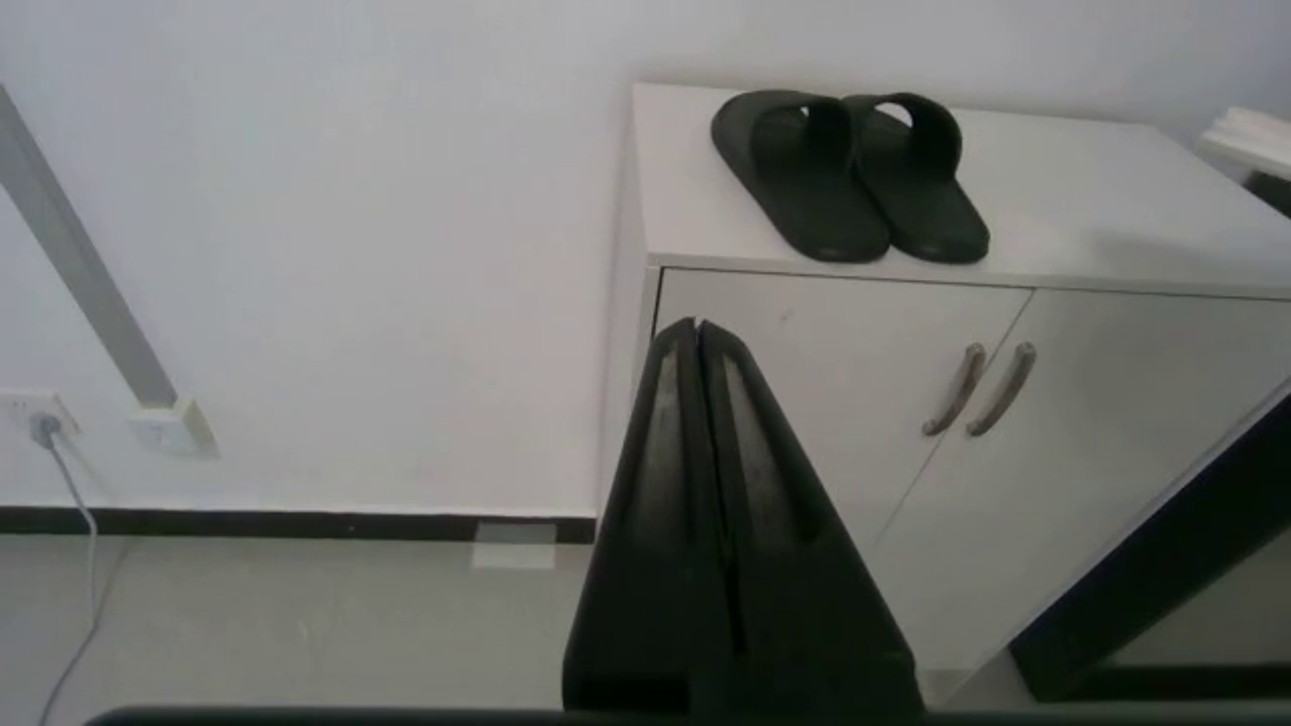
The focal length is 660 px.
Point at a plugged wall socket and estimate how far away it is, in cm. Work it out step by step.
Pixel: (172, 432)
Edge pixels: (141, 441), (205, 422)
Size in pixels = sqrt((205 - 141)^2 + (441 - 422)^2) = 67 px
Actual size: about 8.7 cm
Depth = focal length * actual size / size in pixels = 660 * 8.7 / 67 = 85.7 cm
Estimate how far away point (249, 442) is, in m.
0.950
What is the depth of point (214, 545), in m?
1.075
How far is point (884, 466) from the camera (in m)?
0.592
